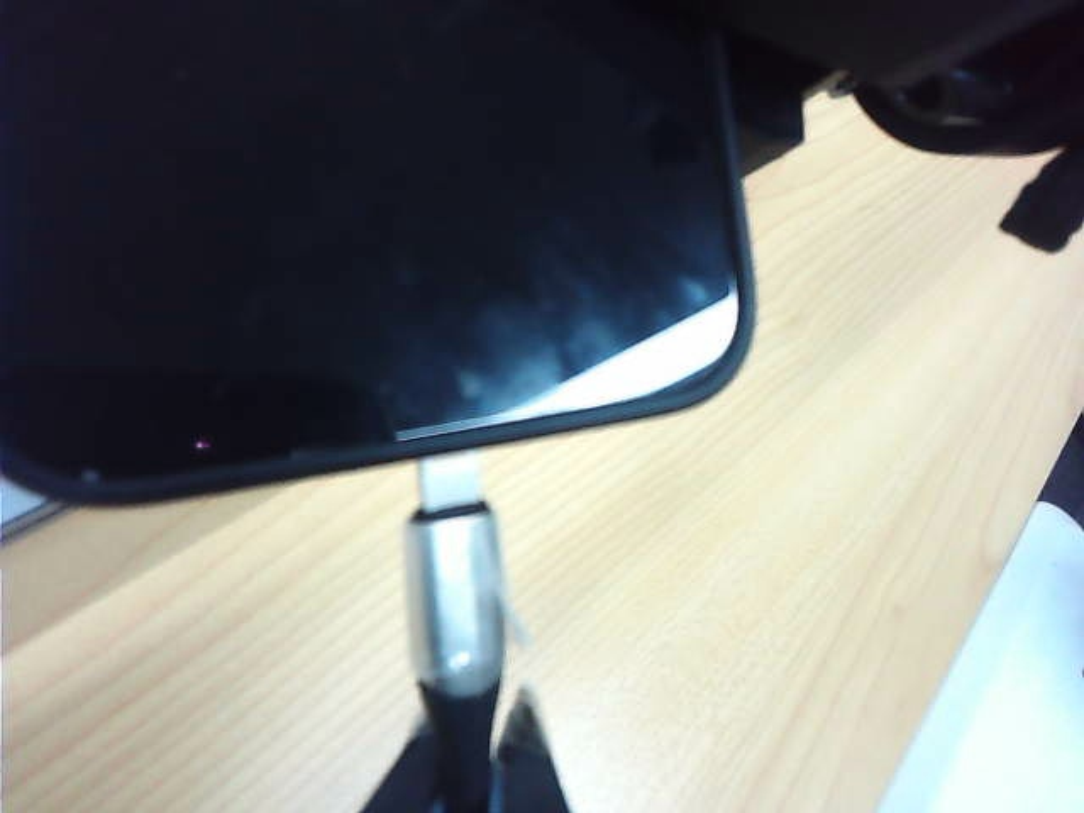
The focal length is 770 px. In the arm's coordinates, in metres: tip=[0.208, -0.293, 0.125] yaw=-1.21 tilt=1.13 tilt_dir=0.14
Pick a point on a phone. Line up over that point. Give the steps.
Phone: at (317, 236)
Going straight down, the gripper lands at: (318, 795)
Error right in the image ~ -0.034 m
Error up in the image ~ 0.034 m
Image right, in the arm's axes = (cos(yaw), sin(yaw)) = (cos(-1.21), sin(-1.21)) = (0.353, -0.936)
Image up, in the arm's axes = (-sin(yaw), cos(yaw)) = (0.936, 0.353)
Move = error right * image right + error up * image up = -0.034 * (0.353, -0.936) + 0.034 * (0.936, 0.353) = (0.020, 0.044) m
Target = tip + move = (0.208, -0.293) + (0.020, 0.044) = (0.228, -0.249) m
Distance to move = sqrt(0.020**2 + 0.044**2) = 0.048 m
Already lined up (within 0.02 m)? 0.048 >= 0.02, so no
